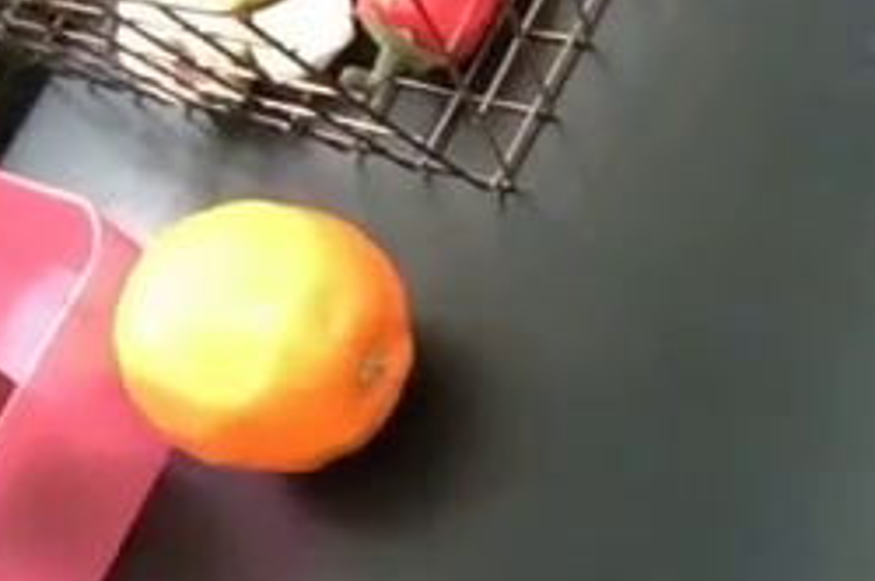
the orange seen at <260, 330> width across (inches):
3
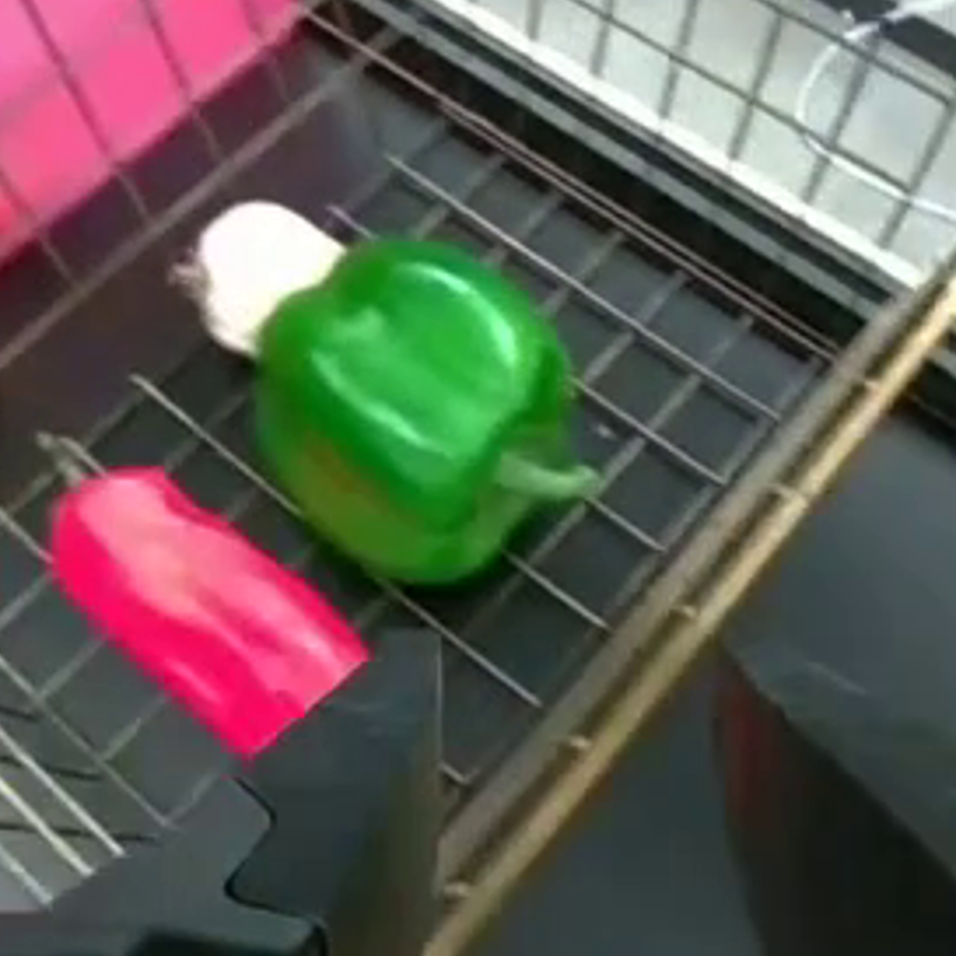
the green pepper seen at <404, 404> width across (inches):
3
